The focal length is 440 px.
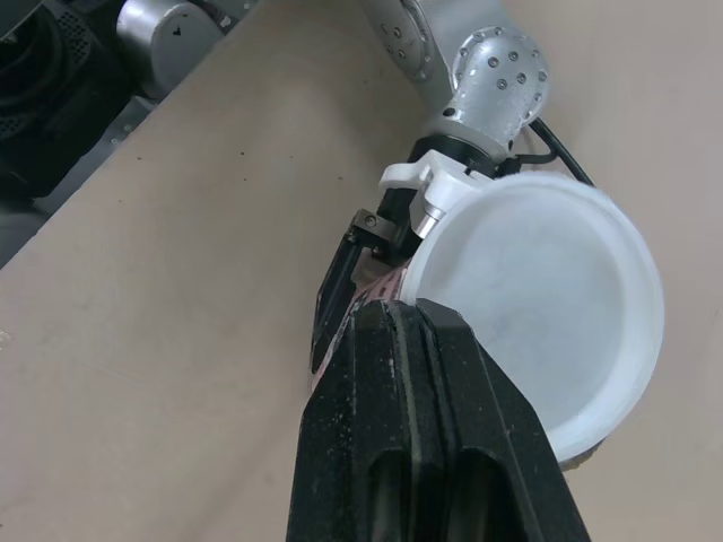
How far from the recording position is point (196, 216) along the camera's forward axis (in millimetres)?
237

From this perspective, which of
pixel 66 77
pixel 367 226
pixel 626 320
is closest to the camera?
pixel 626 320

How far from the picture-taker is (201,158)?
24.3 centimetres

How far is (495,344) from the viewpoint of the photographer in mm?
111

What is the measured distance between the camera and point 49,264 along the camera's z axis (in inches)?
8.49

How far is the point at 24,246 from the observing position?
0.705 feet

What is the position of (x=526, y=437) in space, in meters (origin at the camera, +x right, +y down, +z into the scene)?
(0.023, 0.023, 0.061)

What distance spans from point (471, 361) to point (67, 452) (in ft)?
0.71

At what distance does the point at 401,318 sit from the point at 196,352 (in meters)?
0.18

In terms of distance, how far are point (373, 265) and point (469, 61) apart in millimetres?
111

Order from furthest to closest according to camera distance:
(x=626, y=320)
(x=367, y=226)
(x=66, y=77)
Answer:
(x=66, y=77)
(x=367, y=226)
(x=626, y=320)

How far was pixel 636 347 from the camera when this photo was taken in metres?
0.10

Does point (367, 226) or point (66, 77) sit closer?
point (367, 226)

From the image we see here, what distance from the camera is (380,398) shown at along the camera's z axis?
6.3cm

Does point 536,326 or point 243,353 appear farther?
point 243,353

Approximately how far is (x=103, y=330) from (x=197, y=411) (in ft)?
0.20

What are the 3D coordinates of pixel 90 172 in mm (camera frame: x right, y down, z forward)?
(-145, -53, 236)

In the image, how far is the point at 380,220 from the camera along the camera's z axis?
21.0cm

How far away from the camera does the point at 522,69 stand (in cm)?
21.7

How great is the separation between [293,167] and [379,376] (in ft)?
0.68

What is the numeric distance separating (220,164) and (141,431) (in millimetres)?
143

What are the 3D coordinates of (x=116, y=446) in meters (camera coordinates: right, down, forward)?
(-0.117, 0.084, 0.210)

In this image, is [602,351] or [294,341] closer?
[602,351]
